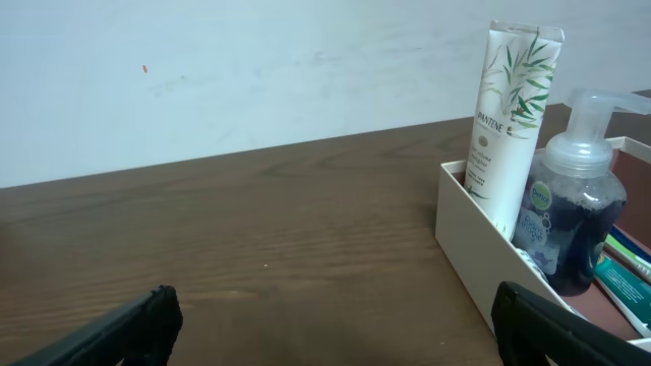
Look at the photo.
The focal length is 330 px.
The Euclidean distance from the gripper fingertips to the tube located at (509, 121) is 21 centimeters.
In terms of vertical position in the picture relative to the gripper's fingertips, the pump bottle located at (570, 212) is further up.
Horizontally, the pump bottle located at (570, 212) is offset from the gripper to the right.
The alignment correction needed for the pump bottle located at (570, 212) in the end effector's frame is 18 centimeters right and 6 centimeters down.
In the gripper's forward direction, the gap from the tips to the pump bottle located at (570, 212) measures 14 centimeters.
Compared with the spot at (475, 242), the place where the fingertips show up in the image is lower.
